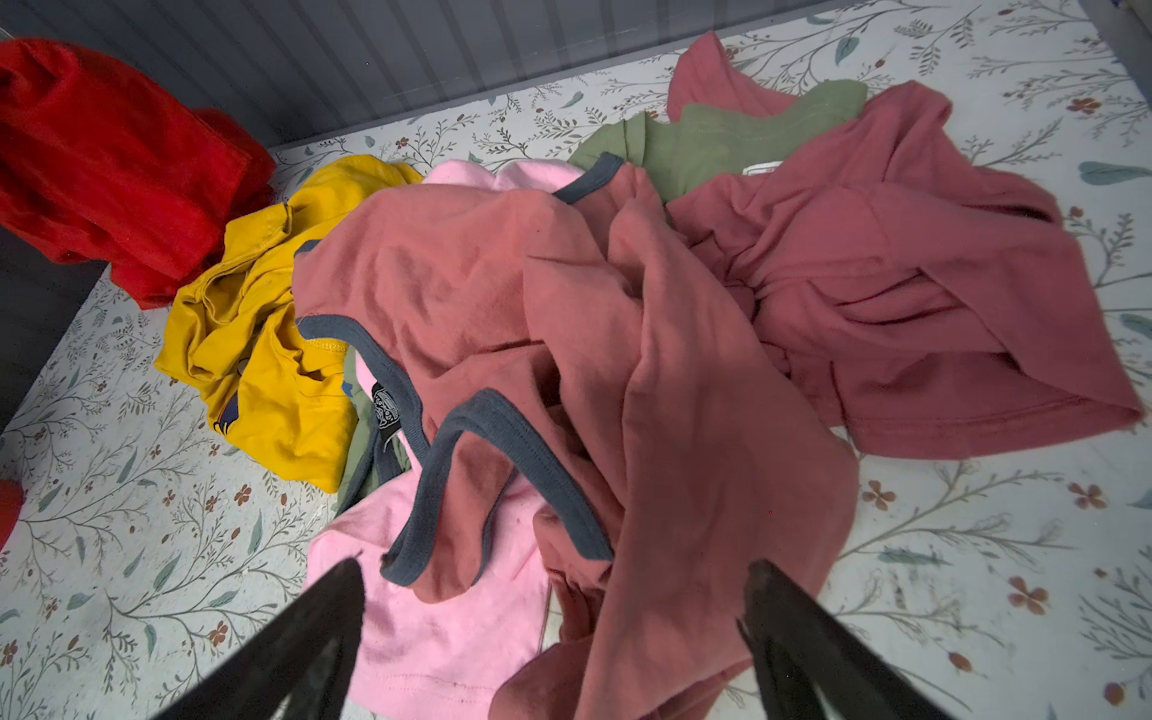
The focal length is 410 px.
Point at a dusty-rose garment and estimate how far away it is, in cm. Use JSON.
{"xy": [546, 326], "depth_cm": 18.8}
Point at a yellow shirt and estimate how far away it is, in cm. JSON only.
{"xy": [266, 376], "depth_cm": 34.7}
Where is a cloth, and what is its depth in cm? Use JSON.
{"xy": [897, 263], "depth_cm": 18.6}
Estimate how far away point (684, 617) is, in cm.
16.2
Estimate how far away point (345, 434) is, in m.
0.321
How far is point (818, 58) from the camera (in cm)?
34.6
